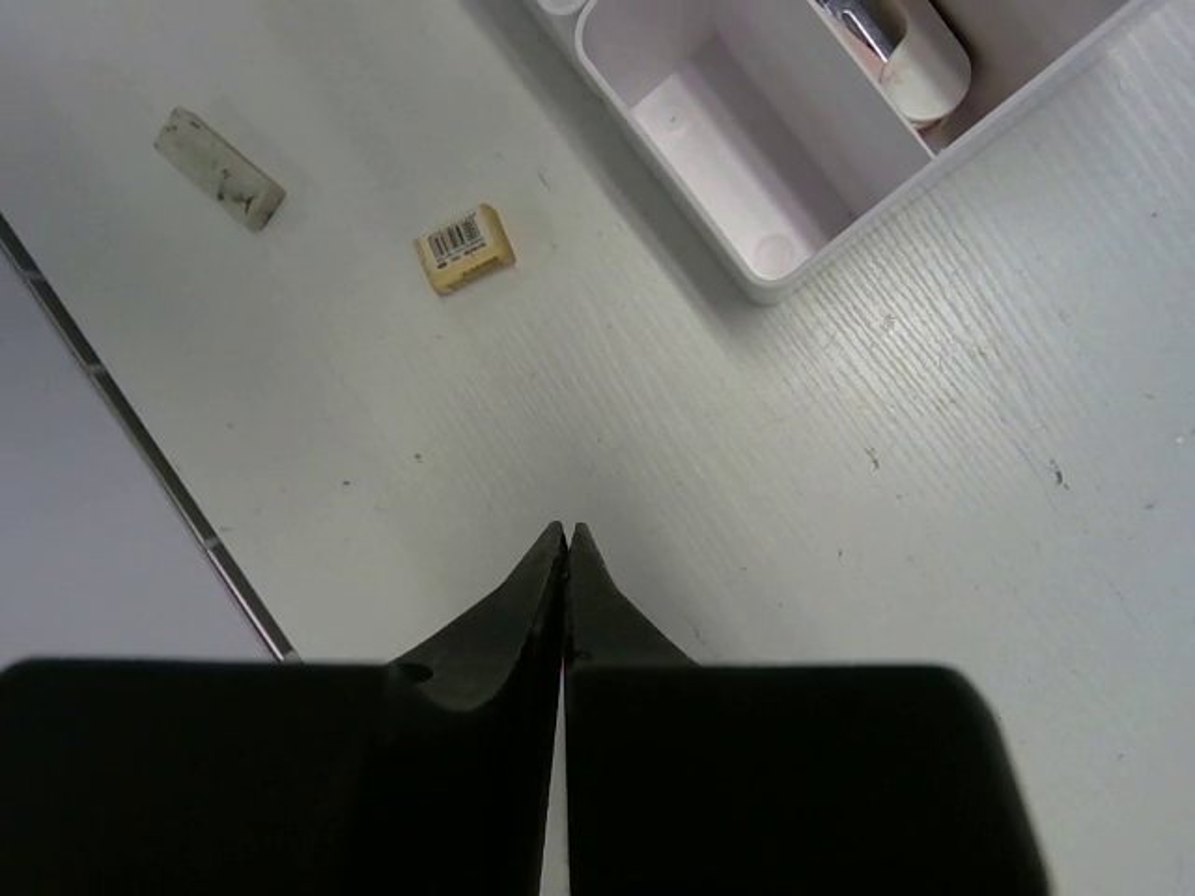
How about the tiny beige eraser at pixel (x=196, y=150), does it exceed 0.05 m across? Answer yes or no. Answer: no
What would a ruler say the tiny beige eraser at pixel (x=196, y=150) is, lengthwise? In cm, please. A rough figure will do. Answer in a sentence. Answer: Taking its longest dimension, the tiny beige eraser at pixel (x=196, y=150) measures about 6 cm.
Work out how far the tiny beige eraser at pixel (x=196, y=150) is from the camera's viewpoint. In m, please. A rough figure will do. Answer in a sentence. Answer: In this image, the depth of the tiny beige eraser at pixel (x=196, y=150) is roughly 0.29 m.
